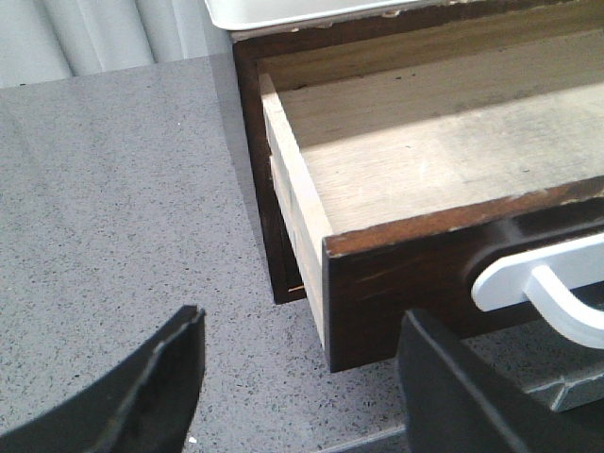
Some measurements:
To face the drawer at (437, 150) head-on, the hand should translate nine centimetres right and zero centimetres up.
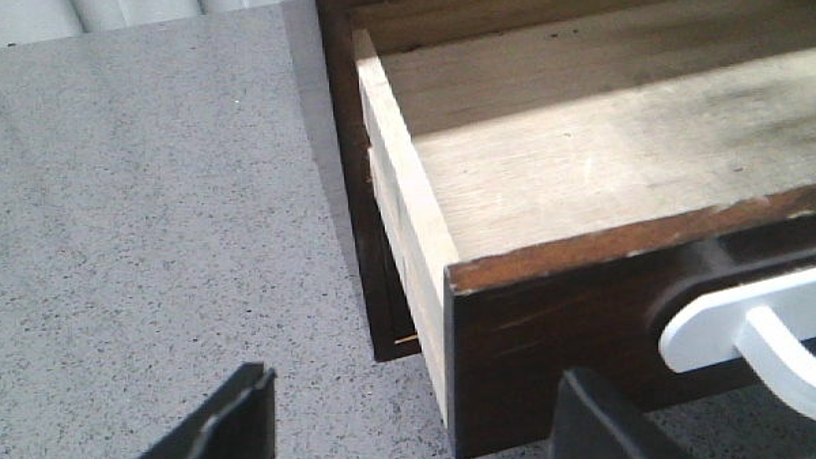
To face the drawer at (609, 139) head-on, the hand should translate nine centimetres right and zero centimetres up.
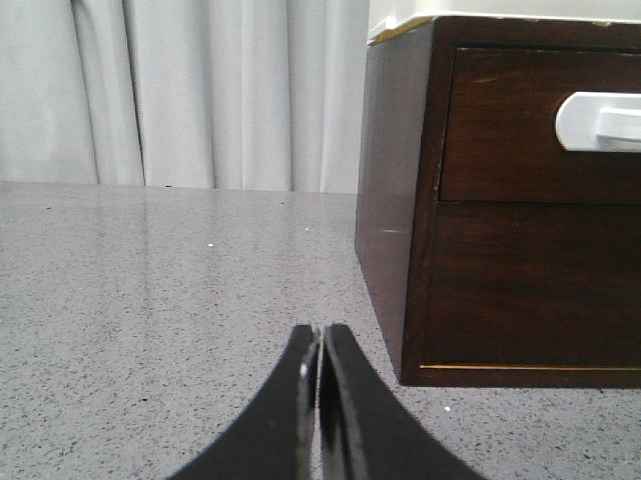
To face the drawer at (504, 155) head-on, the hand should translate ten centimetres right and one centimetre up.
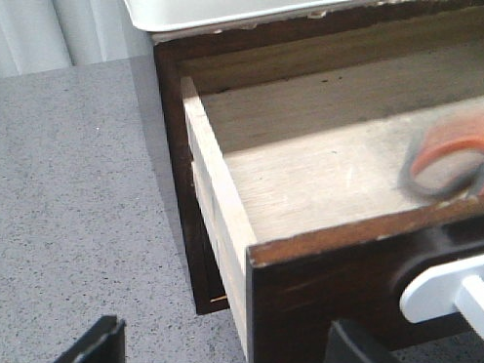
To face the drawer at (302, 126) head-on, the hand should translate five centimetres right and two centimetres up.
